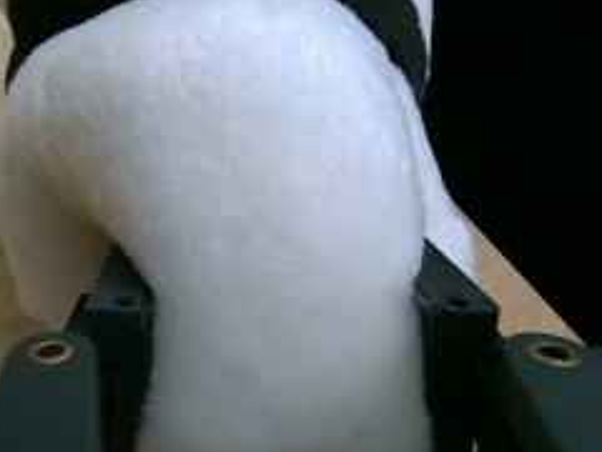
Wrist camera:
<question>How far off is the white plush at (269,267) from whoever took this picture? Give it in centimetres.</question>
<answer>7.9 centimetres or so.</answer>
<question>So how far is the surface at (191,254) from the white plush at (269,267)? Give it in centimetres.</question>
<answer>They're about 1.2 centimetres apart.</answer>
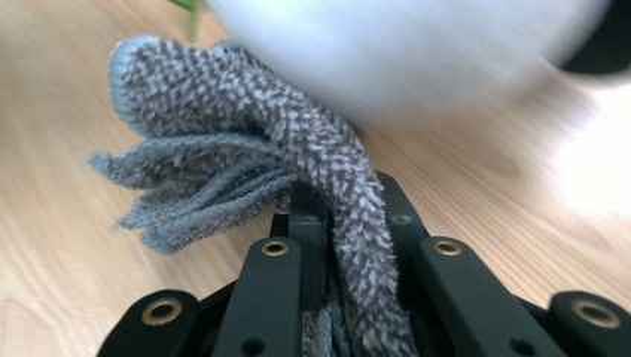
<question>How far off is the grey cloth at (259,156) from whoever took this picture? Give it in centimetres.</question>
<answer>9.3 centimetres or so.</answer>
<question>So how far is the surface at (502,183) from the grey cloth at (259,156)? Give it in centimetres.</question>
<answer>They're about 13.2 centimetres apart.</answer>
